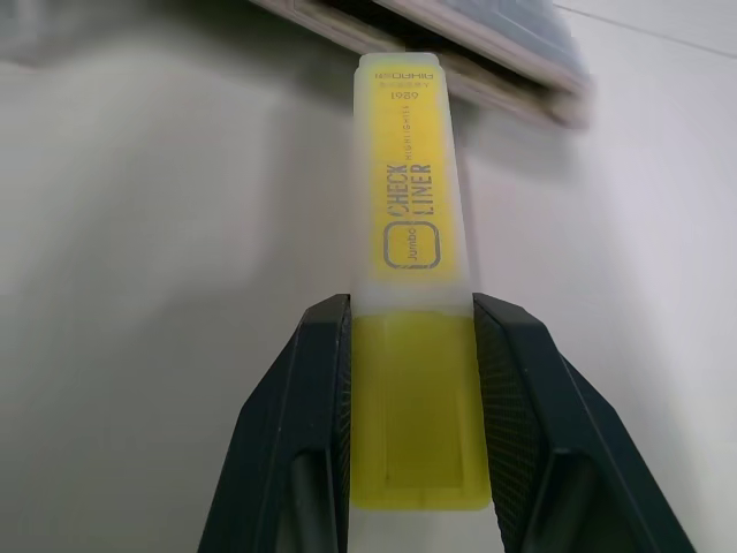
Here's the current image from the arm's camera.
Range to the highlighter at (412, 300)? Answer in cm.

Estimated at 8.9 centimetres.

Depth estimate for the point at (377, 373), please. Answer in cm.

Roughly 8.3 centimetres.

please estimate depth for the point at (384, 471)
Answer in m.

Depth: 0.078 metres.

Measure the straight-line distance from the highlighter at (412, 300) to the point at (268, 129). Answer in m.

Straight line: 0.099 metres.

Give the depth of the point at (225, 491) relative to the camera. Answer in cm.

The point at (225, 491) sits about 5.5 centimetres away.

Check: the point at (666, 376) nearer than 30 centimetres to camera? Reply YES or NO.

YES

